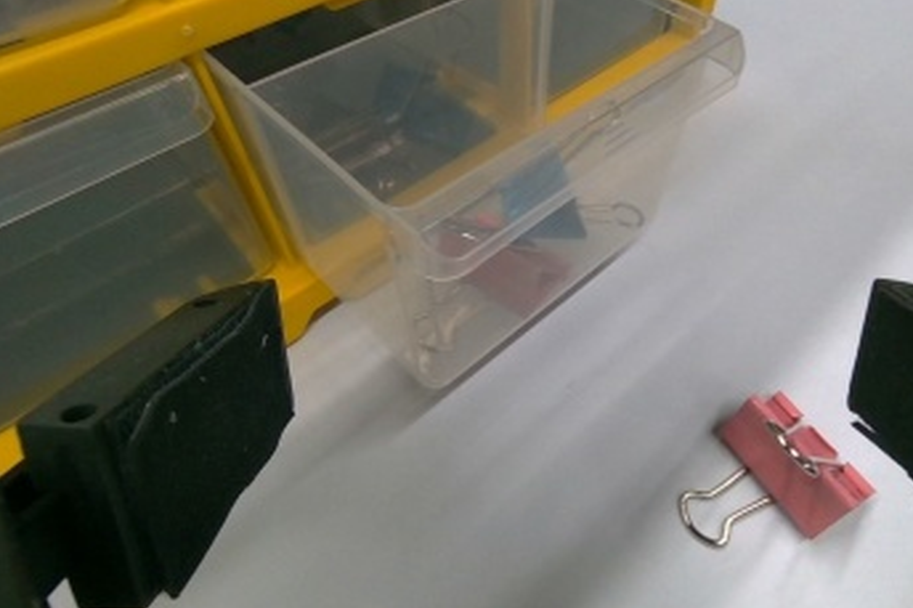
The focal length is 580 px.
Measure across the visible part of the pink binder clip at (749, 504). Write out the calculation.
Real size ≈ 5.1 cm
Endpoints: (709, 543), (820, 436)
Size in pixels = √((820 - 709)² + (543 - 436)²) = 154 px
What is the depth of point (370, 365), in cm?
21.3
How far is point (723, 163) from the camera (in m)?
0.288
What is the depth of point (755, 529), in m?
0.178
